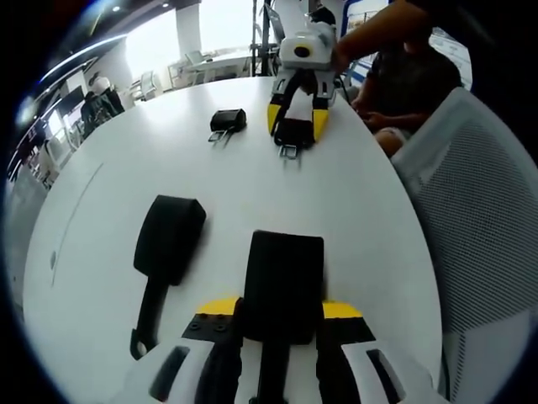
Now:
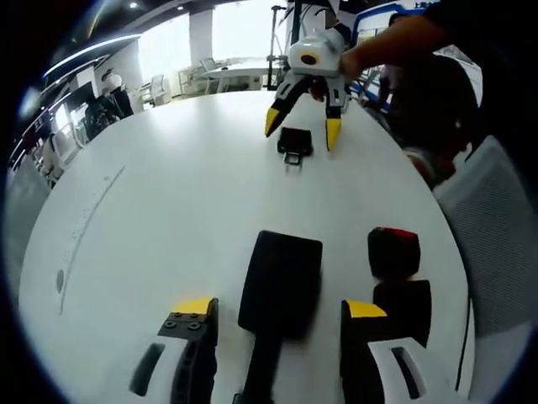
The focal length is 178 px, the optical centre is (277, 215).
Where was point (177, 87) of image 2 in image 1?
[168, 81]
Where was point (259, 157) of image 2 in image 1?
[194, 140]
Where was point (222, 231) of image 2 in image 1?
[149, 201]
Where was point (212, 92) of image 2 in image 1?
[199, 83]
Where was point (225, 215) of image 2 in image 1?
[154, 189]
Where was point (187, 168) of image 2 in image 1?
[141, 157]
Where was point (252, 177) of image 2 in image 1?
[182, 157]
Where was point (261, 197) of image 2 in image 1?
[182, 172]
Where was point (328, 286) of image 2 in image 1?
[210, 243]
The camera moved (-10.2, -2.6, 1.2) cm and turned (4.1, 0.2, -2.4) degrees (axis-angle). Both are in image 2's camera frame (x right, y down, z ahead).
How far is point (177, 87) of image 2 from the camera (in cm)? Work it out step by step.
Match in image 1: (168, 81)
Lens distortion: too large to triangulate
Depth ≈ 285.6 cm
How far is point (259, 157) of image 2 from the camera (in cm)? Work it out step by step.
Match in image 1: (194, 140)
Lens distortion: too large to triangulate
Depth ≈ 23.5 cm
